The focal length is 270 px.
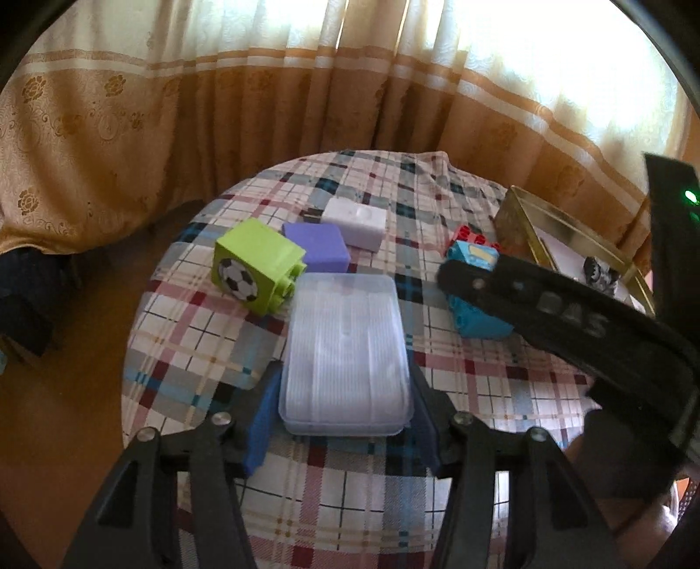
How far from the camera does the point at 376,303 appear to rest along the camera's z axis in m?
0.13

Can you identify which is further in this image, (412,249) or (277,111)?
(277,111)

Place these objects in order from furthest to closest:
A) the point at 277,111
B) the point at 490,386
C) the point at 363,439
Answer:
the point at 277,111
the point at 490,386
the point at 363,439

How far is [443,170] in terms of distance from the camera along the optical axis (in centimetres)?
32.1

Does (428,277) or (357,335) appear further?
(428,277)

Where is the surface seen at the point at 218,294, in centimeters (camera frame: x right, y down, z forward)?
(-7.0, -0.3, 14.0)

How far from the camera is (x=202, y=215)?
18.4 cm

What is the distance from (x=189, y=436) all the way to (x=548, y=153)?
70.2cm

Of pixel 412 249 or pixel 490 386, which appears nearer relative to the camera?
pixel 490 386

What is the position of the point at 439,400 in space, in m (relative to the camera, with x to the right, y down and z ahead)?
(0.035, 0.036, 0.087)

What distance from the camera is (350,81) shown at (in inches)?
19.07

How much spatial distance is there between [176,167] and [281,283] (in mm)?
1134

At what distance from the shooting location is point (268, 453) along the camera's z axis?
0.309ft

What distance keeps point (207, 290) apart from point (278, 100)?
750 millimetres

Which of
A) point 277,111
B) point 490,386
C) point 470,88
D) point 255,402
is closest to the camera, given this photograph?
point 255,402

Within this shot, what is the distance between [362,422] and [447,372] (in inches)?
2.82

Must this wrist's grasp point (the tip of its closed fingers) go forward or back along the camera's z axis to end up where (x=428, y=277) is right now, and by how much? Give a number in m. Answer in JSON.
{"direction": "forward", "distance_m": 0.062}

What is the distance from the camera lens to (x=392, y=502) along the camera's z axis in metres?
0.09

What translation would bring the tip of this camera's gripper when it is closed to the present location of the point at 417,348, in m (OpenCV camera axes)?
(0.044, -0.007, 0.020)

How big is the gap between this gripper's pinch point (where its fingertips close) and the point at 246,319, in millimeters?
56

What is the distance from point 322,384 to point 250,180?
209 mm

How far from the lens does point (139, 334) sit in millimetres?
113

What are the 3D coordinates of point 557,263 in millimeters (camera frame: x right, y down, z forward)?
(253, -43, 238)

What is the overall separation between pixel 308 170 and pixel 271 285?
0.616 feet

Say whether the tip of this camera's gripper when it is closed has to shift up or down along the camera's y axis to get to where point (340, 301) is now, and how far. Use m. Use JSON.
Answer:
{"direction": "up", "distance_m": 0.034}

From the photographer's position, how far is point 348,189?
24.9 centimetres

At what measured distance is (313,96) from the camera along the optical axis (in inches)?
21.80
